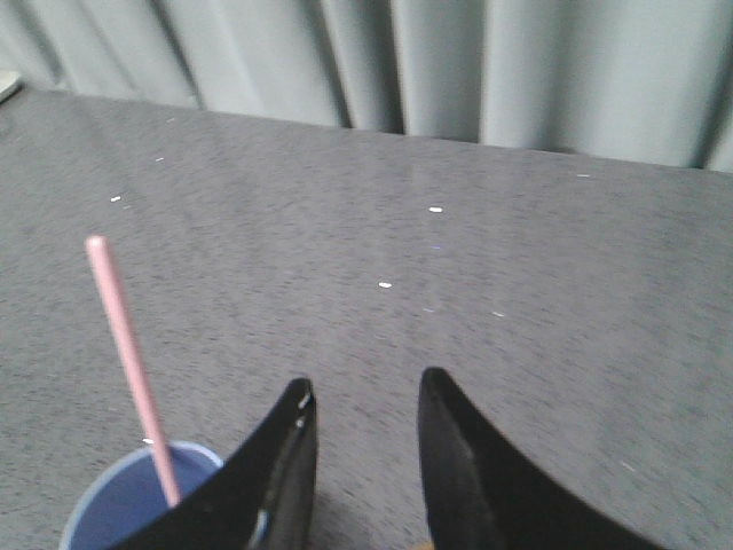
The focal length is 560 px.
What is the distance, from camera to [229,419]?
1.306ft

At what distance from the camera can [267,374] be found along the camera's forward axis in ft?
1.374

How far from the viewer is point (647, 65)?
448mm

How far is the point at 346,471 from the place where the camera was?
1.174 feet

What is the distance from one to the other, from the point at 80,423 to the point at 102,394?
2.5 cm

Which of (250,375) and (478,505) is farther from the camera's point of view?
(250,375)

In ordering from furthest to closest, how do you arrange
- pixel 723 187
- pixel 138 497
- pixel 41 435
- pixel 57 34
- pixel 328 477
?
pixel 57 34, pixel 723 187, pixel 41 435, pixel 328 477, pixel 138 497

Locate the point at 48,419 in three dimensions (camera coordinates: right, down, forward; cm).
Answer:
(-23.5, 11.8, 42.6)

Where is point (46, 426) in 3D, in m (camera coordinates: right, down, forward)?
(-0.235, 0.122, 0.422)

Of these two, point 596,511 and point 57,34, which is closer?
point 596,511

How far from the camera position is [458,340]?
40.9 cm

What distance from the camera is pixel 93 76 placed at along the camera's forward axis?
738mm

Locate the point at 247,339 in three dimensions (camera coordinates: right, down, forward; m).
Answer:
(-0.090, 0.061, 0.444)

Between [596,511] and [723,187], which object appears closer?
[596,511]

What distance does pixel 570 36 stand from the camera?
0.478 metres

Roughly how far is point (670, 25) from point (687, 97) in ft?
0.201

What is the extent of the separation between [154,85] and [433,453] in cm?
70.6

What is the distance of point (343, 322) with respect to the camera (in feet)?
1.441

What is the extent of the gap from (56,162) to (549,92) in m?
0.561

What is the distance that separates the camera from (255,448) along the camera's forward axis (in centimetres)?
8.4

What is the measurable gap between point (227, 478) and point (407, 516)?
11.30 inches

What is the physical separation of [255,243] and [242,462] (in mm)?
450

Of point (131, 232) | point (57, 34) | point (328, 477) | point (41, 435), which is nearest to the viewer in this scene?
point (328, 477)
